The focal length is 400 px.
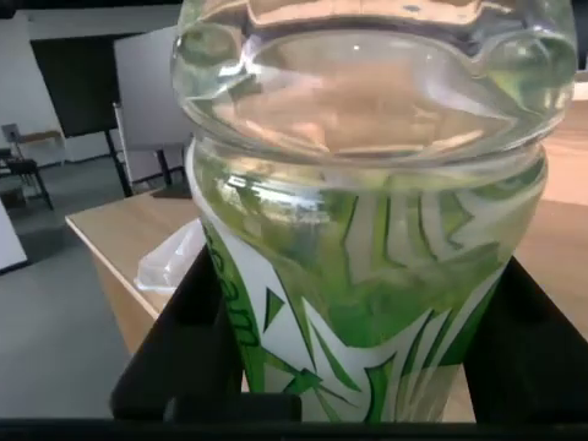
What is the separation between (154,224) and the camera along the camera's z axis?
0.855m

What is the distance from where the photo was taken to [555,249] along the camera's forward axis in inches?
16.67

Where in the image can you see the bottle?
(375, 245)

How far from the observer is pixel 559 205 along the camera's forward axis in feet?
1.718

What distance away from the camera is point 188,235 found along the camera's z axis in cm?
59.2

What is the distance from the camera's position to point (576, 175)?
1.731 ft

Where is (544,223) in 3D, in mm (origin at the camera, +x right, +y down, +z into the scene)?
(316, 4, 486)

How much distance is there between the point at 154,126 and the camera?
1178mm

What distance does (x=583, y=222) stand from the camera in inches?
18.40

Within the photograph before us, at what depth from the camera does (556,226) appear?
0.473m
